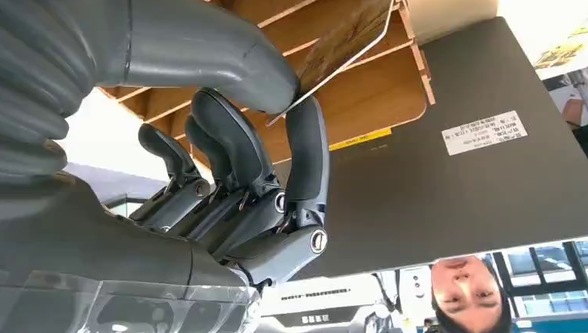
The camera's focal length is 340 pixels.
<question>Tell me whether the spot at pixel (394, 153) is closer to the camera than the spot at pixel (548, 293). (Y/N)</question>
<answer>Y</answer>
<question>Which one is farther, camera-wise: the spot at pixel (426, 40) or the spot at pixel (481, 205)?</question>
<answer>The spot at pixel (426, 40)</answer>
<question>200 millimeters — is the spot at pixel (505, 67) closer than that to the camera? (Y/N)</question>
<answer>N</answer>
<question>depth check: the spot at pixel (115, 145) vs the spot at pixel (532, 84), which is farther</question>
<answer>The spot at pixel (115, 145)</answer>
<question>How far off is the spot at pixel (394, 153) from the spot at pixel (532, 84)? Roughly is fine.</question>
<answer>141 millimeters</answer>
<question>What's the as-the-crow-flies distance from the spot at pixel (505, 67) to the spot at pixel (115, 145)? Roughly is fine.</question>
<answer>541 millimeters</answer>
